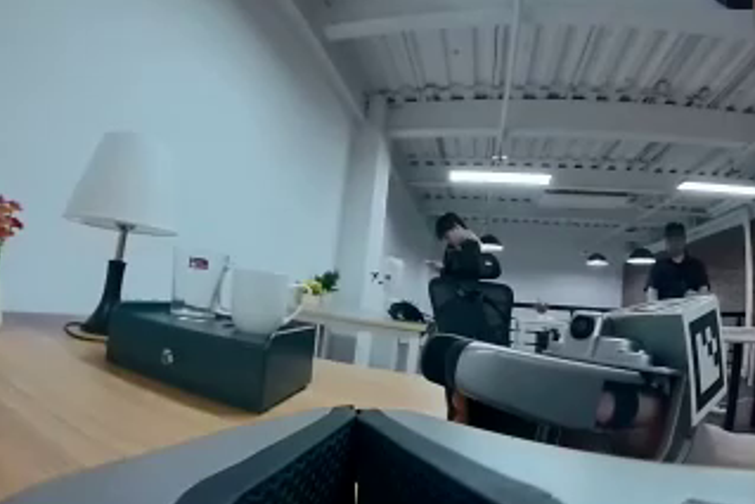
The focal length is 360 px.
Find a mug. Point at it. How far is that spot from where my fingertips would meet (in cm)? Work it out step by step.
Where the fingertips would meet: at (358, 382), depth ≈ 11.0 cm
Mug: at (261, 299), depth ≈ 43.5 cm
Forward = object depth - fingertip depth = 43.5 - 11.0 = 32.5 cm
Right of the fingertips ≈ -9.9 cm
Down from the fingertips ≈ 4.7 cm
Total distance = √(forward² + right² + down²) = √(32.5² + (-9.9)² + 4.7²) = 34.3 cm
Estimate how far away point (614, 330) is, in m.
0.19
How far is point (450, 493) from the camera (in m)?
0.06
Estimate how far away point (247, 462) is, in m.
0.07
